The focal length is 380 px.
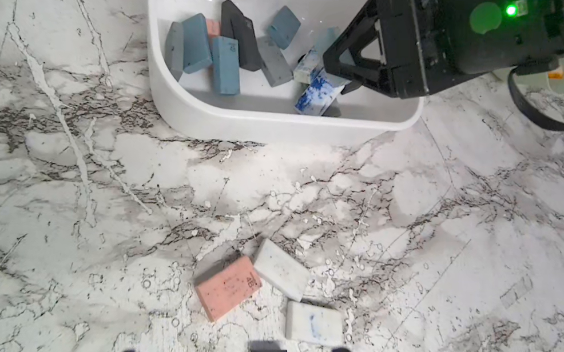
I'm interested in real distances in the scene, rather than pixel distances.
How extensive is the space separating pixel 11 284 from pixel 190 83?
182 mm

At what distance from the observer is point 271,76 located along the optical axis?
345 mm

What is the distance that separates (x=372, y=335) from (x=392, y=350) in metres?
0.021

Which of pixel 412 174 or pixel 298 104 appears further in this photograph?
pixel 412 174

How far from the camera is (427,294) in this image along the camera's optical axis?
0.368 metres

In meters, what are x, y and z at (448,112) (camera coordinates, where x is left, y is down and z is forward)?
(-0.186, -0.070, 0.470)

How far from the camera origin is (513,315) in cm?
41.6

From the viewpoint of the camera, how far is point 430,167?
42.4cm

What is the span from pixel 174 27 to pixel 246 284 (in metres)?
0.191

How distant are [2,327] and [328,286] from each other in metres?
0.225

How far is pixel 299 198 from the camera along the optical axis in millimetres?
330

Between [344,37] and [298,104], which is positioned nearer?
[344,37]

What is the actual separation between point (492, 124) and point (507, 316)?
211 mm

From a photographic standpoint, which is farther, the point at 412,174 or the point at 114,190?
the point at 412,174

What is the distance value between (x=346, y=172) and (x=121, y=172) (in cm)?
20.1

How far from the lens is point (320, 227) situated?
1.088ft

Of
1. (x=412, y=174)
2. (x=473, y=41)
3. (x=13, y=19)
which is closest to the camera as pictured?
(x=473, y=41)

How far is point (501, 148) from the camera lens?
1.641 ft

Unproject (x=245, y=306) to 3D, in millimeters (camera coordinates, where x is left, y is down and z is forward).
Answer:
(28, 87, 280)

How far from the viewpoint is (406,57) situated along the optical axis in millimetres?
235

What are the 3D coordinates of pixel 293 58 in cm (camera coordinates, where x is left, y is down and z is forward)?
(-0.9, -10.8, 37.3)

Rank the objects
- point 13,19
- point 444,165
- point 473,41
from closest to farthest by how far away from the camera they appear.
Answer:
point 473,41 → point 13,19 → point 444,165

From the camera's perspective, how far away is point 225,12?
0.332 metres
